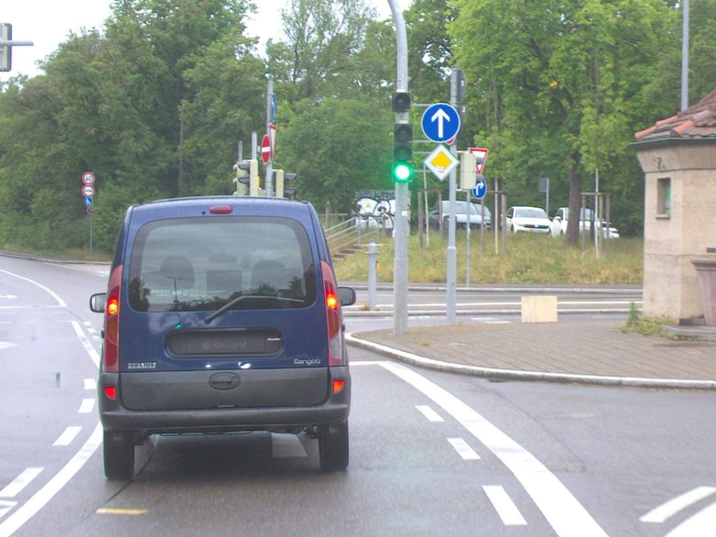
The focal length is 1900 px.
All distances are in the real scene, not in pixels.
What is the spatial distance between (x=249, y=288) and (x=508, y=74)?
46.9m

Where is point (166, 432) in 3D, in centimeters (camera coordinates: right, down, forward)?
(-114, 97, 1137)

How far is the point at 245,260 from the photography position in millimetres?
11858

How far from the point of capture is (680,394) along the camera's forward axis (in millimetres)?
18910

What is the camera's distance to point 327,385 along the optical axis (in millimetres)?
11540

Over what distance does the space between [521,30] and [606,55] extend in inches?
113

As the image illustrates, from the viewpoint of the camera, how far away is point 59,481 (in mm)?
12315

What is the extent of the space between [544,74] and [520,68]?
3077mm

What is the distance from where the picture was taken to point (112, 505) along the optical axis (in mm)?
11451

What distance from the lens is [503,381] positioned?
20.8 m

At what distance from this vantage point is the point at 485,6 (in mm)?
57650

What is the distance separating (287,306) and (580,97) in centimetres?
4835

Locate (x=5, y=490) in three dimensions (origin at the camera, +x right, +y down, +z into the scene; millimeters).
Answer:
(-2267, 1418, 12345)

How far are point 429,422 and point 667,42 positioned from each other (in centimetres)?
4167

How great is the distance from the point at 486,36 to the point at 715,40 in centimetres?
939

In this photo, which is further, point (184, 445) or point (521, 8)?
point (521, 8)

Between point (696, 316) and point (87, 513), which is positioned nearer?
point (87, 513)

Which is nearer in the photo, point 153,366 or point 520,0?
point 153,366

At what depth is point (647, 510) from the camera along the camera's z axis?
10617 millimetres

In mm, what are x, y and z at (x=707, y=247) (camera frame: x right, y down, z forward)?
(4640, -272, 25133)

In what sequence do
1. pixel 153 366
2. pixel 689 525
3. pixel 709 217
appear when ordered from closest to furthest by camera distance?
pixel 689 525 → pixel 153 366 → pixel 709 217

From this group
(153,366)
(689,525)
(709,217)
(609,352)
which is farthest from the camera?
(709,217)

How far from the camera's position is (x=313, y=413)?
11.6m
